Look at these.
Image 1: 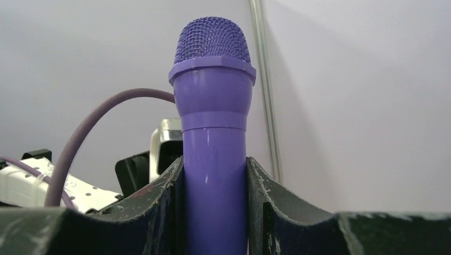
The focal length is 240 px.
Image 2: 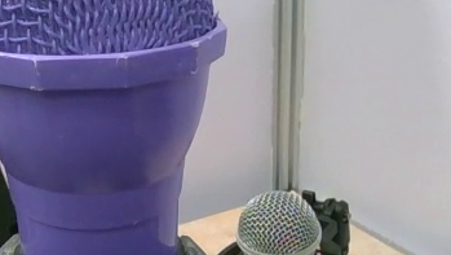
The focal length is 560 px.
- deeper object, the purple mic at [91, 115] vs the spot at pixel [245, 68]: the spot at pixel [245, 68]
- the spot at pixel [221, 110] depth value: 85.9 centimeters
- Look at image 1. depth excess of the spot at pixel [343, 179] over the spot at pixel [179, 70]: 62.1 centimeters
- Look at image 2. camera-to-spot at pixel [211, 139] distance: 86.1 centimeters
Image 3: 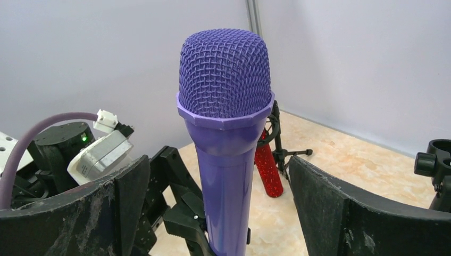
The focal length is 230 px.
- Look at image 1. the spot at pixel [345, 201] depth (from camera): 74.9 centimeters
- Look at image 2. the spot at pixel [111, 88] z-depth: 8.5 centimeters
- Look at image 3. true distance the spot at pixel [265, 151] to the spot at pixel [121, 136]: 29.6 centimeters
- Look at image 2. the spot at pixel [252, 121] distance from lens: 89.5 centimeters
